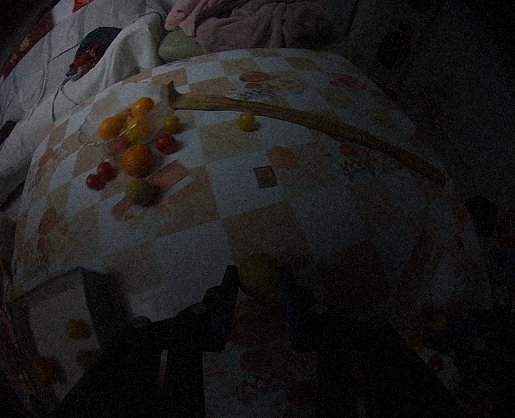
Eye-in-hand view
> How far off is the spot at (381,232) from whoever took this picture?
182 mm
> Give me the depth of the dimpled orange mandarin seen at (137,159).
166 mm
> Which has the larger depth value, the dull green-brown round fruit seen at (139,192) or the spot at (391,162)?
the spot at (391,162)
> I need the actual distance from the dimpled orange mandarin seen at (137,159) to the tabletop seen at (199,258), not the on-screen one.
117 mm
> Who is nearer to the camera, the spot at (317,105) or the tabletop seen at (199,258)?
the tabletop seen at (199,258)
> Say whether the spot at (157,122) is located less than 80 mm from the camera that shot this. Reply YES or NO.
NO
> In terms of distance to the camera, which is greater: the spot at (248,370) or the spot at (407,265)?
the spot at (407,265)
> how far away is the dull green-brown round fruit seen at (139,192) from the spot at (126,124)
115 mm
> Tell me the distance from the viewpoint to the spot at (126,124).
187 mm
